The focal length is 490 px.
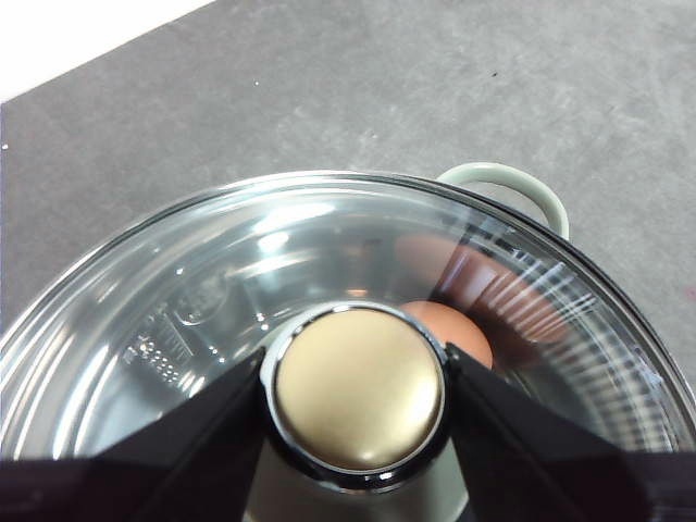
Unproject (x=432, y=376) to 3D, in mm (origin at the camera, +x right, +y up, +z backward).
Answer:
(17, -25, -109)

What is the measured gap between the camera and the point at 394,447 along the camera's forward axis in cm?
10.1

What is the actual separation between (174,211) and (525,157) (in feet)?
1.041

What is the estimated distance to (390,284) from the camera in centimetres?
23.7

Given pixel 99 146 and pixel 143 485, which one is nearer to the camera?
pixel 143 485

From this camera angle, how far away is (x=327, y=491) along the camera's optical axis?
4.19 inches

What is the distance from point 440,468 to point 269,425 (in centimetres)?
4.5

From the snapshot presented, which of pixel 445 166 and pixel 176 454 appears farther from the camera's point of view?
pixel 445 166

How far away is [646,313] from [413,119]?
0.794 ft

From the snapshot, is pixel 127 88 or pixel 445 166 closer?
pixel 445 166

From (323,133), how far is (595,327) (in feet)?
0.978

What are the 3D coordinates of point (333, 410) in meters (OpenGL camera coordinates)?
(-0.005, -0.031, -0.104)

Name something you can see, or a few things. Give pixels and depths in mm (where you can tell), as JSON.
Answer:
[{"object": "brown egg", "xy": [461, 330], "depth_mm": 233}, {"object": "glass", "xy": [219, 283]}]

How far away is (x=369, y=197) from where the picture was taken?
21.9 centimetres

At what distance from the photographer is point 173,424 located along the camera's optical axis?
8.9cm

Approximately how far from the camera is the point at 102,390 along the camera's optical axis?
186 millimetres

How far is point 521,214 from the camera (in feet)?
0.682

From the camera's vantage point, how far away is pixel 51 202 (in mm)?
387
